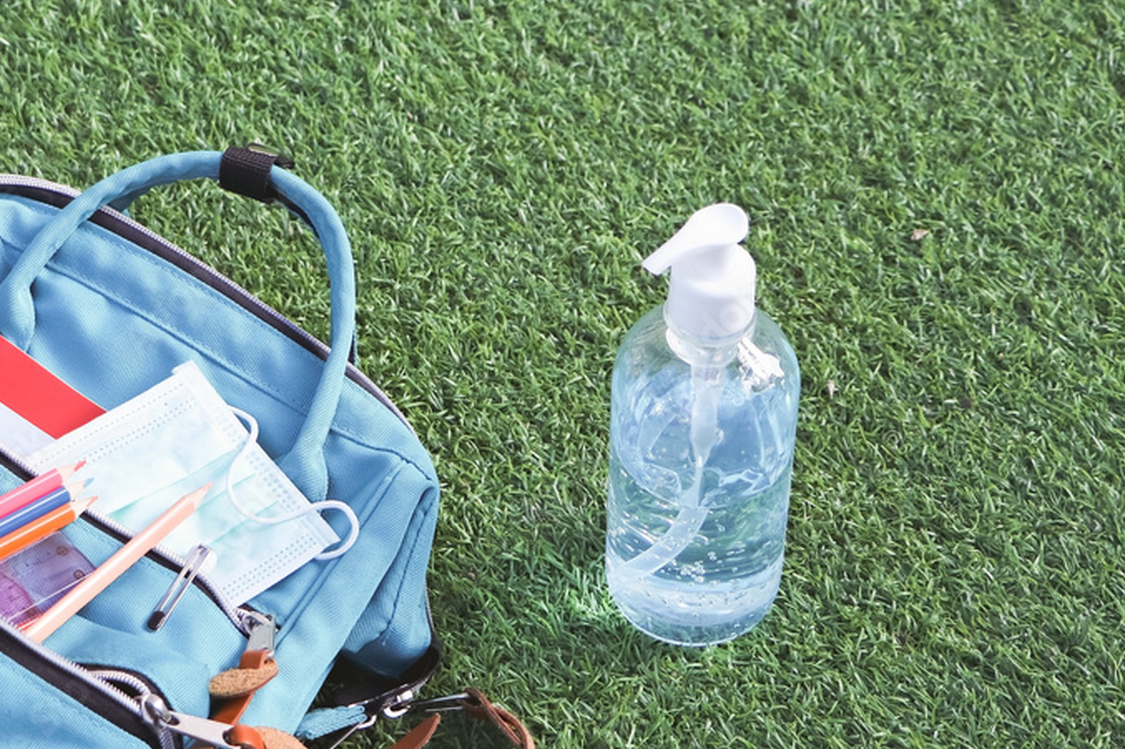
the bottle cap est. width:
1.7 inches.
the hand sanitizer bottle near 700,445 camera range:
40.3 inches.
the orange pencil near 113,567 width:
0.3 inches.
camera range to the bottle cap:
35.3 inches.
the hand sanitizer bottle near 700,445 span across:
3.0 inches.
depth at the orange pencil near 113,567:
37.0 inches.
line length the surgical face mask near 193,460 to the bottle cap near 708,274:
8.9 inches.
